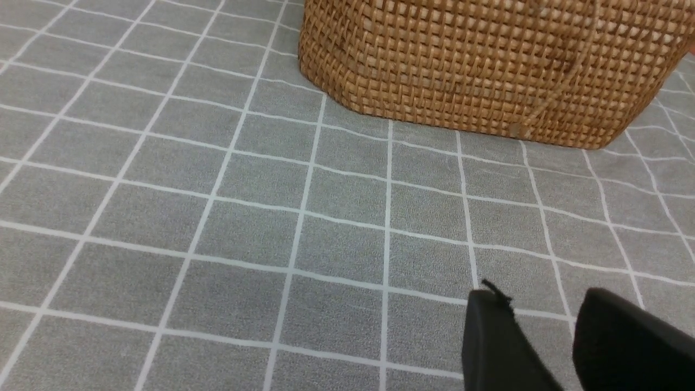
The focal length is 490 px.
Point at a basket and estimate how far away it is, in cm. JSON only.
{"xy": [488, 65], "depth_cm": 30.8}
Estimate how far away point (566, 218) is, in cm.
30.4
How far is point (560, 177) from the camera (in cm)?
33.1
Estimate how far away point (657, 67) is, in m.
0.31
